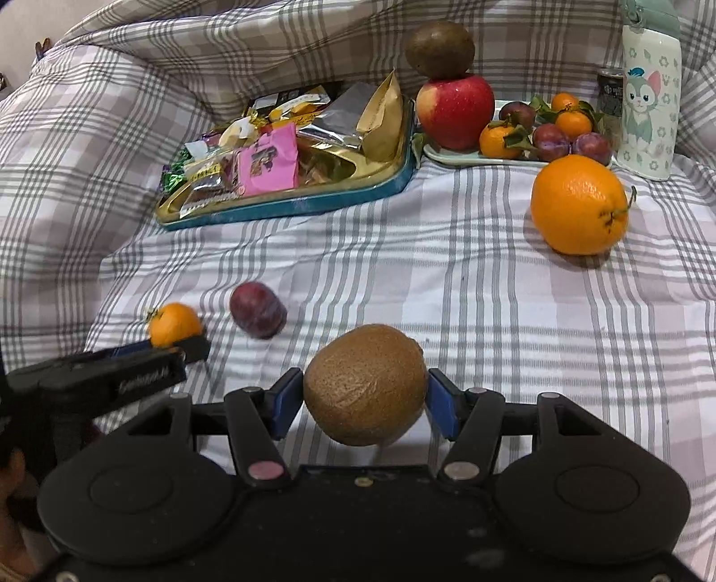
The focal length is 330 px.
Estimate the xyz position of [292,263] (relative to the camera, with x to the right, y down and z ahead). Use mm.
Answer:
(-58, -22, 262)

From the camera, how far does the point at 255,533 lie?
0.129 ft

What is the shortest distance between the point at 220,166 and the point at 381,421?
0.993 feet

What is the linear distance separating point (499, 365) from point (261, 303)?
0.496 ft

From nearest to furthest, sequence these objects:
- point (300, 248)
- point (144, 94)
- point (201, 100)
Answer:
point (300, 248) < point (144, 94) < point (201, 100)

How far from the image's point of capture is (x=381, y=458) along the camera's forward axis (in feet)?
0.533

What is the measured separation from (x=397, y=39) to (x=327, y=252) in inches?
11.02

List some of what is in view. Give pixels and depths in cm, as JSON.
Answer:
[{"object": "kiwi", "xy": [365, 385], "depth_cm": 11.1}, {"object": "apple", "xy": [457, 110], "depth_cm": 25.2}, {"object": "pale plate", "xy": [452, 157], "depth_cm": 28.7}, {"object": "bedsheet", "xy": [448, 278], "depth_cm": 21.7}, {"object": "tin tray", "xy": [287, 204], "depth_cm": 28.4}, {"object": "large orange", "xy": [580, 204], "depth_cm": 16.1}]

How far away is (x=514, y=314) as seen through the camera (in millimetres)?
190

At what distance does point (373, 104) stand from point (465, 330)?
22.3 cm

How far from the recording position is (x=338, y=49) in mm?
336

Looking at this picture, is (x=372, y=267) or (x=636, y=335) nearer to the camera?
(x=636, y=335)

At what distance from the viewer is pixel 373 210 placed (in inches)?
10.20

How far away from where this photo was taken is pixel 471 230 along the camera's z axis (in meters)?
0.235

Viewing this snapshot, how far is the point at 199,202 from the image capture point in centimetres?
29.9

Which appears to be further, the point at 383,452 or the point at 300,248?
the point at 300,248

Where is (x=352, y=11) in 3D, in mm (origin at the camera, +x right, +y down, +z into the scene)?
(-13, -278, 244)

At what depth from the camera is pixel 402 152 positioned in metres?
0.272
